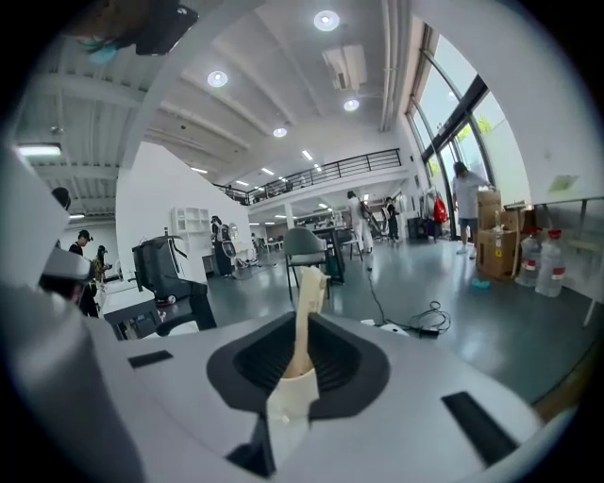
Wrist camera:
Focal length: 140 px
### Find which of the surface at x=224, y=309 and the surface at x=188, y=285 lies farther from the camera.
The surface at x=224, y=309.

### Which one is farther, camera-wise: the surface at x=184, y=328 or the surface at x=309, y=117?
The surface at x=309, y=117 is the farther one.

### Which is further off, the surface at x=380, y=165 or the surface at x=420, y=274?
The farther one is the surface at x=380, y=165.

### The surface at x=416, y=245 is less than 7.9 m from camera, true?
Yep

